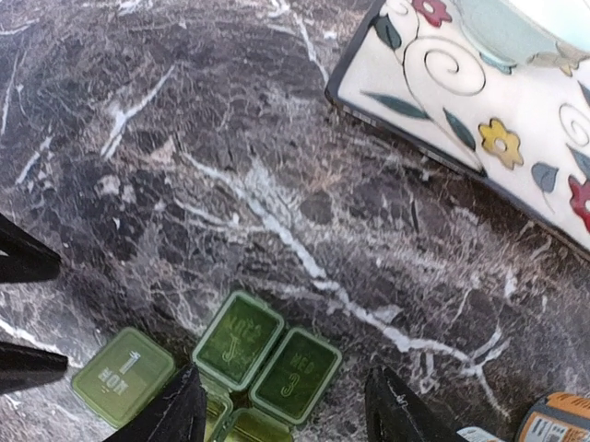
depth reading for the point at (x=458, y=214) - 149 millimetres
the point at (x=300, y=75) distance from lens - 168 millimetres
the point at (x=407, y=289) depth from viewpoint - 140 millimetres
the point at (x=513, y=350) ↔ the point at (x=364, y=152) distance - 136 millimetres
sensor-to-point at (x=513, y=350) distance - 131 millimetres
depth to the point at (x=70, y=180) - 152 millimetres
